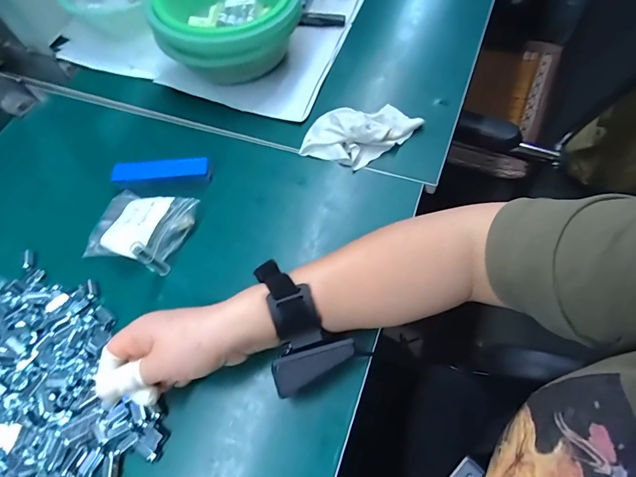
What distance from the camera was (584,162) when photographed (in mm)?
1091

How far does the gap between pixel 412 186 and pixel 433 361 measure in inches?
10.72

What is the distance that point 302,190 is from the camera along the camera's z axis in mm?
421

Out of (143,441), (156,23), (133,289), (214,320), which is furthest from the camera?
(156,23)

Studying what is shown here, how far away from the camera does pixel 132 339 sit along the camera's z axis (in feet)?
0.954

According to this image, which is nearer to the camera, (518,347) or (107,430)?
(107,430)

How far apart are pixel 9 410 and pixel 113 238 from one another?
16.9 centimetres

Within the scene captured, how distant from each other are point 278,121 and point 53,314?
12.61 inches

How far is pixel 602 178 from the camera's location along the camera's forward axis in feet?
3.714

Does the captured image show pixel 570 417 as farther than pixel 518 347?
No

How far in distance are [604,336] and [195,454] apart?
320 mm

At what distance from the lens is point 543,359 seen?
0.439 metres

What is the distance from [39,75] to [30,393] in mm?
448

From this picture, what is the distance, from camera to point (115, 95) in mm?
516

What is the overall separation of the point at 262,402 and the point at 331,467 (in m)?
0.076

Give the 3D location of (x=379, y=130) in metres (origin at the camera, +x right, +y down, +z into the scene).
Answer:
(0.070, -0.123, 0.426)

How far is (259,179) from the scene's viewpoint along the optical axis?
427mm

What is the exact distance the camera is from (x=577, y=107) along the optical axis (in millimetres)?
824

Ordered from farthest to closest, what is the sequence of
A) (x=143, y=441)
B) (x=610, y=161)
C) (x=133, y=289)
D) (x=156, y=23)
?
(x=610, y=161)
(x=156, y=23)
(x=133, y=289)
(x=143, y=441)

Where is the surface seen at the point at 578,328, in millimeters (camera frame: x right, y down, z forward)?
(180, 62, 259)

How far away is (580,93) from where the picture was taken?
2.651 ft

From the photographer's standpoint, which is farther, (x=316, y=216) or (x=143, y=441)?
(x=316, y=216)

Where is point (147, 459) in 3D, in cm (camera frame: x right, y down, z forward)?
(-14.0, 18.2, 30.8)
